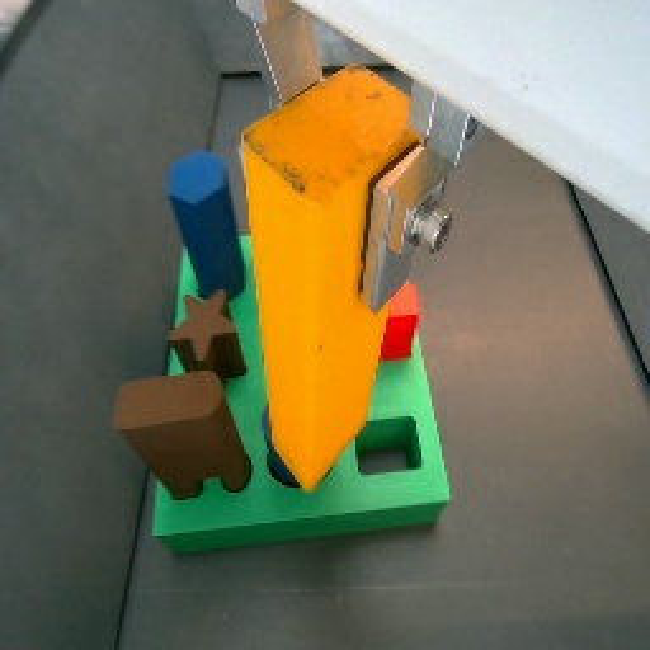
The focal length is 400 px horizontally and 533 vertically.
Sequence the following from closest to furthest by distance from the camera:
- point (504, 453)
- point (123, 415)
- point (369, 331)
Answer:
1. point (369, 331)
2. point (123, 415)
3. point (504, 453)

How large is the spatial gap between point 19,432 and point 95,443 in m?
0.06

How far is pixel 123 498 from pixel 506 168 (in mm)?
544

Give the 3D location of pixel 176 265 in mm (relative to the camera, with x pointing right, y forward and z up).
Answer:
(-166, 467, 55)

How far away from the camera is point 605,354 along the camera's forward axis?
1.346 feet

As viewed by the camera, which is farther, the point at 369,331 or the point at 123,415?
the point at 123,415

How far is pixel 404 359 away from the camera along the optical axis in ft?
1.17

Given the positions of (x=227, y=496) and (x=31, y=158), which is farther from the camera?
(x=31, y=158)

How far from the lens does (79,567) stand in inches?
11.99

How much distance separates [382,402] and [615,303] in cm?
30.1

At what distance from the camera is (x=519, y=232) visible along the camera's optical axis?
488mm

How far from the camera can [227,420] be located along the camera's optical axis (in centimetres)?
25.1

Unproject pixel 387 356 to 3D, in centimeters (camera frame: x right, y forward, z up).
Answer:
(6.2, 35.5, -1.9)

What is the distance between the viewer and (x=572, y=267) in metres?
0.46

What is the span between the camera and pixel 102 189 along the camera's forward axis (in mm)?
420

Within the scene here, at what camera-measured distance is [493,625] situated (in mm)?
308

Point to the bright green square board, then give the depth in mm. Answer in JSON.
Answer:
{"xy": [407, 498], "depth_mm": 305}

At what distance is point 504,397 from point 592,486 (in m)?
0.09
